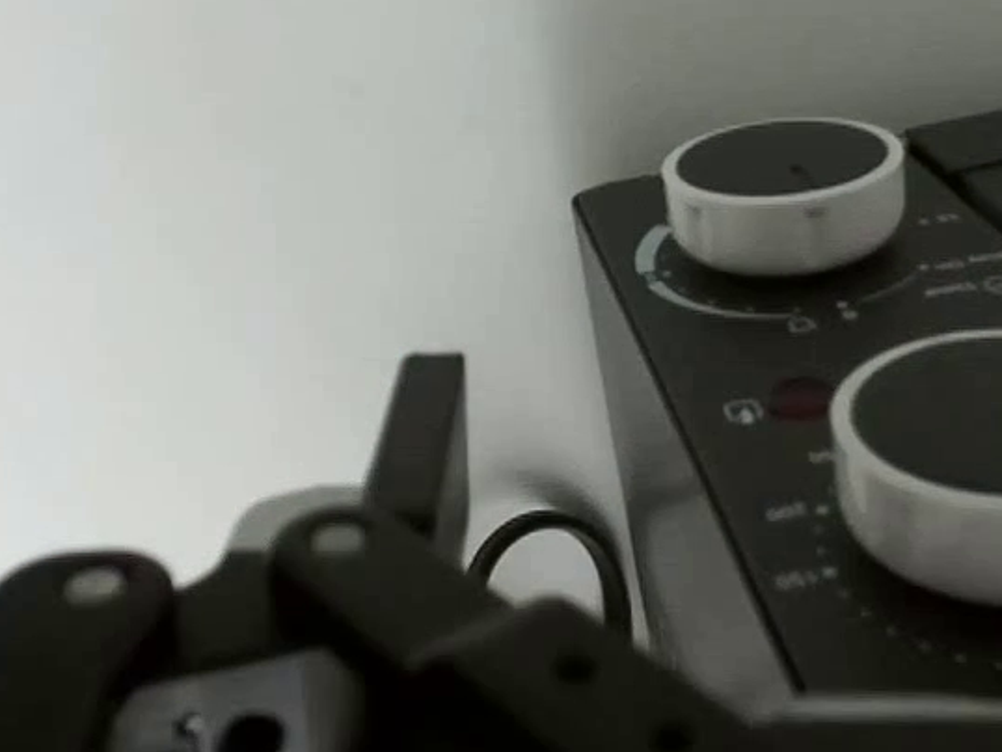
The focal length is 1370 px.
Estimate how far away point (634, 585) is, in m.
0.343
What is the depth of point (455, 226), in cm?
31.2
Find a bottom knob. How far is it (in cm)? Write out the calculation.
Pixel: (785, 222)
Opposite edges: (663, 198), (906, 198)
Apparent size = 906 - 663 = 243 px
True size ≈ 4.1 cm
Distance from the camera = focal length × true size / apparent size = 1370 × 4.1 / 243 = 23.1 cm
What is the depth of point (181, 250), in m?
0.304
